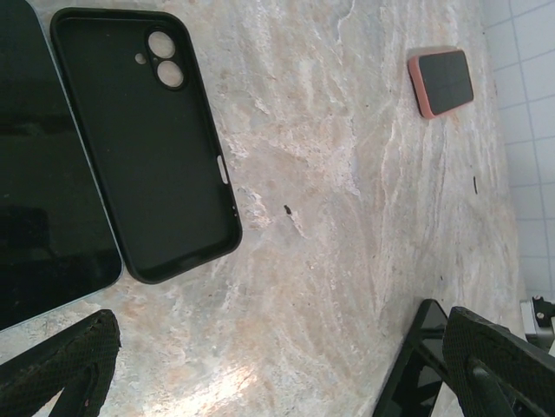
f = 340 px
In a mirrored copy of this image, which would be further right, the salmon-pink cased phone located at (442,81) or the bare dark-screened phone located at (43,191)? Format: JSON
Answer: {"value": "the bare dark-screened phone"}
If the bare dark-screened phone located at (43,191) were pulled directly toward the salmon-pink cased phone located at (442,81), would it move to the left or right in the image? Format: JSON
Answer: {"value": "right"}
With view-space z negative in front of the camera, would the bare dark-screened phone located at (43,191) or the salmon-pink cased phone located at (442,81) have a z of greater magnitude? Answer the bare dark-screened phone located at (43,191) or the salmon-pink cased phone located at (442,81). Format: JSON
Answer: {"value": "the salmon-pink cased phone"}
